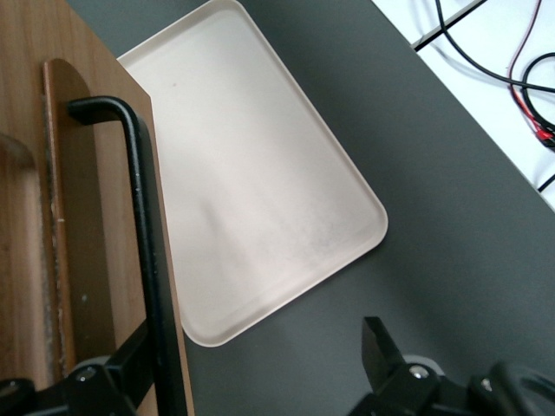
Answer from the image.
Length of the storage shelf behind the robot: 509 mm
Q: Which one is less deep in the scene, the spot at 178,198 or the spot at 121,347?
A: The spot at 121,347.
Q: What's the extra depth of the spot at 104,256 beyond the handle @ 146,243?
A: ~33 mm.
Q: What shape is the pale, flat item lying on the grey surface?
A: It is a rectangle with rounded corners.
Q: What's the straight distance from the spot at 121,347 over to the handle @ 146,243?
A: ~37 mm.
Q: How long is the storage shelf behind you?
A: The storage shelf behind me is 509 mm long.
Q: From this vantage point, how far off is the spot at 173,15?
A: ~463 mm.
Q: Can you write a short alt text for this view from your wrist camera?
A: A robot gripper near a wooden panel with a black bar, with a pale tray on a grey surface and wires at the upper right.
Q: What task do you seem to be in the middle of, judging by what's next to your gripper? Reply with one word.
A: Opening
